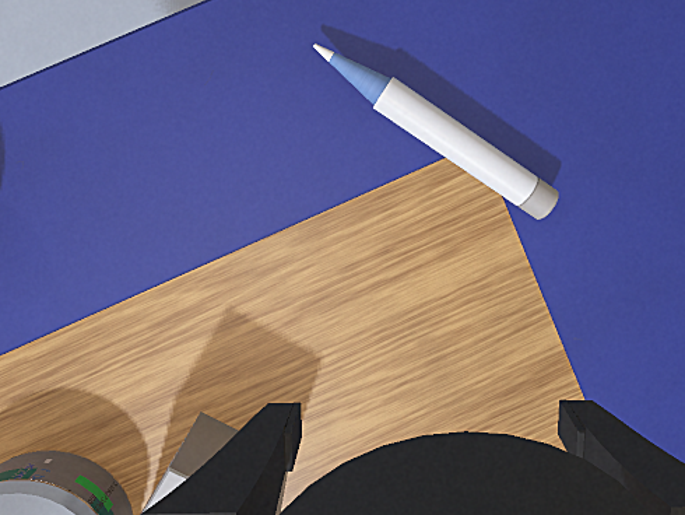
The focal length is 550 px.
Operator: Is the can at (x=42, y=508) to the gripper's left or to its right?
Robot: Pretty sure it's left.
Operator: In which lateral direction, left or right, does the marker at (x=448, y=136) sit relative to the gripper?
Robot: Right, I think.
Operator: What's the horizontal offset of the surface at (x=608, y=240) from the tool tip in this view?
Robot: Just about 11.3 centimeters right.
Operator: How far does the hand have to reach forward to get level with the surface at (x=608, y=240)?
Robot: 17.4 centimeters.
Operator: For the gripper to line up with the surface at (x=608, y=240), what vertical move in the tool frame is needed?
Robot: Looks like 0.6 centimeters up.
